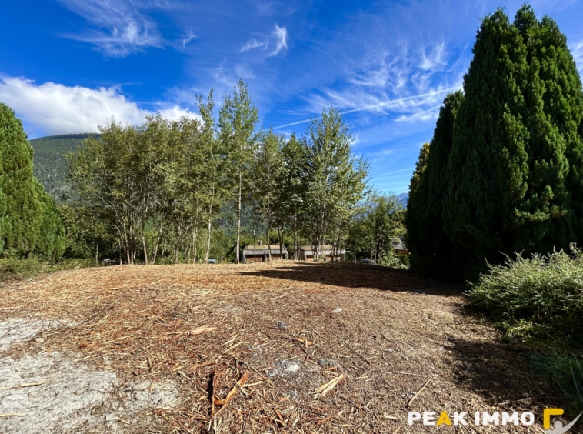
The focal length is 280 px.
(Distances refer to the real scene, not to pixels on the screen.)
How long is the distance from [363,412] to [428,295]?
2802 mm

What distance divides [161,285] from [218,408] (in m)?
2.59

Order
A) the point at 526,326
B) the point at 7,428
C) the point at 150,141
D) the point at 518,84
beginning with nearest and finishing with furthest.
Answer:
the point at 7,428 → the point at 526,326 → the point at 518,84 → the point at 150,141

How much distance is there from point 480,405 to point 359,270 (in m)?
4.67

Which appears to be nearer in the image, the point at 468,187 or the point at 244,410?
the point at 244,410

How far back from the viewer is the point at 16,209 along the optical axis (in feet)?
17.9

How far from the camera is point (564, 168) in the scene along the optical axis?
12.3 ft

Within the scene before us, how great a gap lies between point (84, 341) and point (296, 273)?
3794 mm

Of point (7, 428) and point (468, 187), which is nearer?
point (7, 428)

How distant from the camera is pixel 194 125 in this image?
11039mm

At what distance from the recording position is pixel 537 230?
373 cm

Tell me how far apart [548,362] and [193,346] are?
249 centimetres

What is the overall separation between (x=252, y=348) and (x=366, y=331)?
957mm

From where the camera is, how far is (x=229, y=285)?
392 cm

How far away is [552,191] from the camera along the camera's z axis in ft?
12.2

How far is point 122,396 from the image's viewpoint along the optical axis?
1.55 meters

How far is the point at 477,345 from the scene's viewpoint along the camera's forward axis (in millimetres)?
2270

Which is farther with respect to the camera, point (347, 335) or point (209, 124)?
point (209, 124)

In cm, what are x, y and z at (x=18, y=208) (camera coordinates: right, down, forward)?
(-533, -16, 550)

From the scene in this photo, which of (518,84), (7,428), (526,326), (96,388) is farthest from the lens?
(518,84)

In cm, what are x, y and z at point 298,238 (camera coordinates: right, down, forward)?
(38, 114, 1466)

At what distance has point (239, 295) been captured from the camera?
3.28 m

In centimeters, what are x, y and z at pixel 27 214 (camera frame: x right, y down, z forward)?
(-526, -5, 559)
